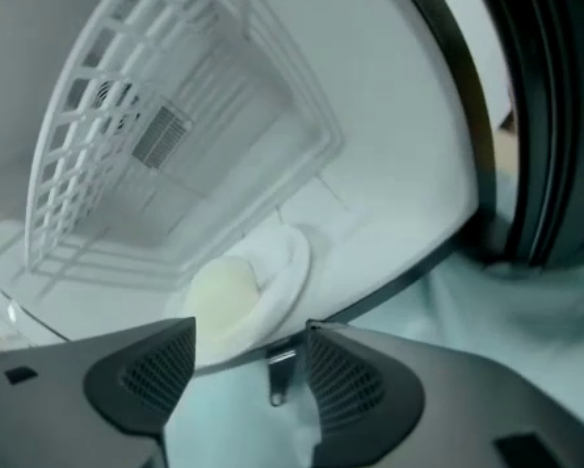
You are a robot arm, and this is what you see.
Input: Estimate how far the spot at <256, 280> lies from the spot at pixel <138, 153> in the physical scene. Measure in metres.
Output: 0.236m
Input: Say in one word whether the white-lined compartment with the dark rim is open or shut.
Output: Open
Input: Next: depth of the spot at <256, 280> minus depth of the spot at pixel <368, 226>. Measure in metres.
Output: 0.044m
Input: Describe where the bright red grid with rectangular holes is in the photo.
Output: The grid is white, not red; it's at the upper left.
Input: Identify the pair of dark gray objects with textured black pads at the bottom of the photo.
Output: They are the two fingers of a gripper.
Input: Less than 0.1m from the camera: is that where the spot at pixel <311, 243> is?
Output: no
